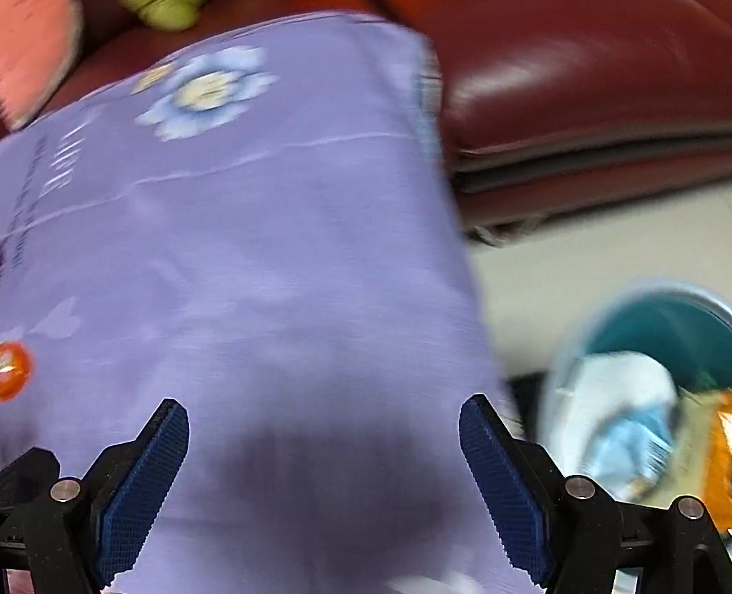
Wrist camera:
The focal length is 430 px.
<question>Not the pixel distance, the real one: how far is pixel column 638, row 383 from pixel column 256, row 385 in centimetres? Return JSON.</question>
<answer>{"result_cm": 31.0}</answer>
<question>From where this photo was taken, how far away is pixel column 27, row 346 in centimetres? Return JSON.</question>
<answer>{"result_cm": 25.7}</answer>
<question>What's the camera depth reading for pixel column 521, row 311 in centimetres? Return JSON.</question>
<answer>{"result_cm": 74.2}</answer>
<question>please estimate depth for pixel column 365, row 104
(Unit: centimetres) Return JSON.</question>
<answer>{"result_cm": 30.9}</answer>
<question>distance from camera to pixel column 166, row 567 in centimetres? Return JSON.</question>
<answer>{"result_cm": 17.9}</answer>
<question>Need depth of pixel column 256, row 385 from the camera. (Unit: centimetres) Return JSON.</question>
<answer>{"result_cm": 22.1}</answer>
